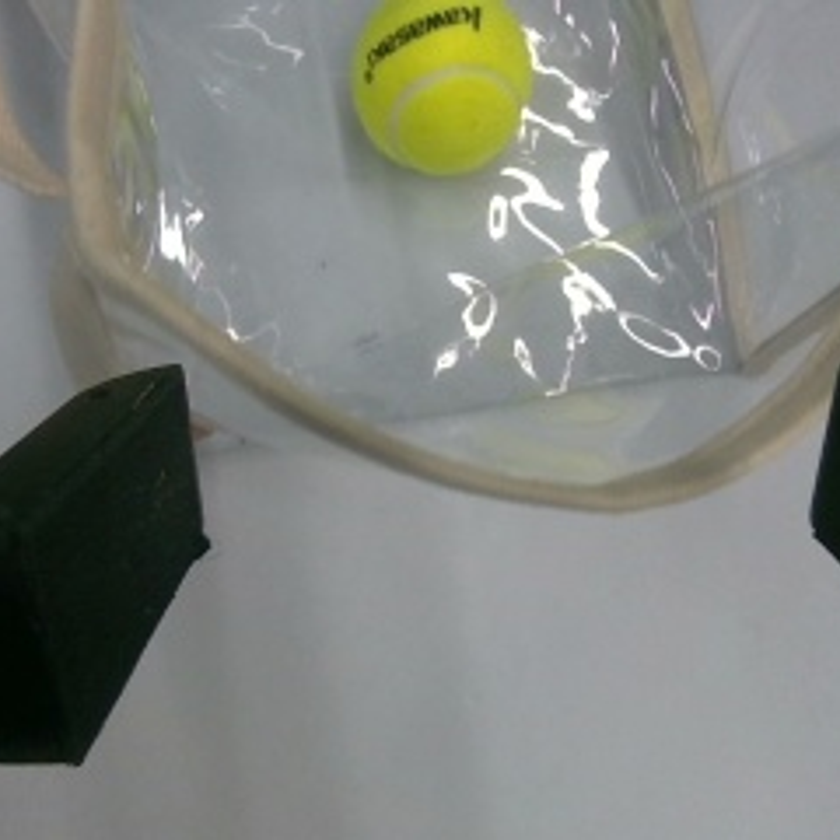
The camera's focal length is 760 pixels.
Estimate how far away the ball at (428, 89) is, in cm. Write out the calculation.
Physical size ≈ 6.5 cm
Endpoints: (351, 89), (530, 89)
Apparent size = 530 - 351 = 179 px
Depth = focal length * physical size / apparent size = 760 * 6.5 / 179 = 27.6 cm
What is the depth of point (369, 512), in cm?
30.8
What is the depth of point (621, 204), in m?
0.32
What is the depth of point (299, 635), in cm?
30.3
